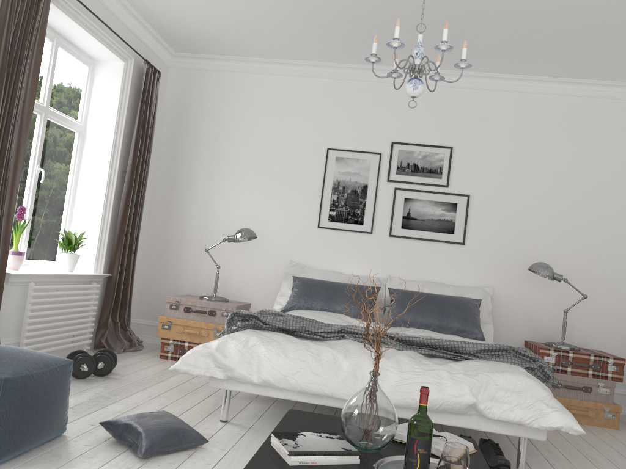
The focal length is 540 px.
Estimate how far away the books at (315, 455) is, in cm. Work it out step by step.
Opposite edges: (272, 447), (359, 461)
Actual size ≈ 30.7 cm
Size in the image = √((359 − 272)² + (461 − 447)²) = 88 px
Depth = focal length × actual size / size in the image = 540 × 30.7 / 88 = 188.4 cm
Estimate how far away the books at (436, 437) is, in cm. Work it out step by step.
Opposite edges: (396, 431), (476, 452)
Actual size ≈ 33.3 cm
Size in the image = √((476 − 396)² + (452 − 431)²) = 83 px
Depth = focal length × actual size / size in the image = 540 × 33.3 / 83 = 216.7 cm
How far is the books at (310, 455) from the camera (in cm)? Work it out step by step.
Opposite edges: (277, 452), (359, 460)
Actual size ≈ 28.8 cm
Size in the image = √((359 − 277)² + (460 − 452)²) = 82 px
Depth = focal length × actual size / size in the image = 540 × 28.8 / 82 = 189.7 cm
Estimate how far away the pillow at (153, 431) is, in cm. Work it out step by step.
Opposite edges: (99, 422), (207, 442)
Actual size ≈ 53.9 cm
Size in the image = √((207 − 99)² + (442 − 422)²) = 110 px
Depth = focal length × actual size / size in the image = 540 × 53.9 / 110 = 264.6 cm
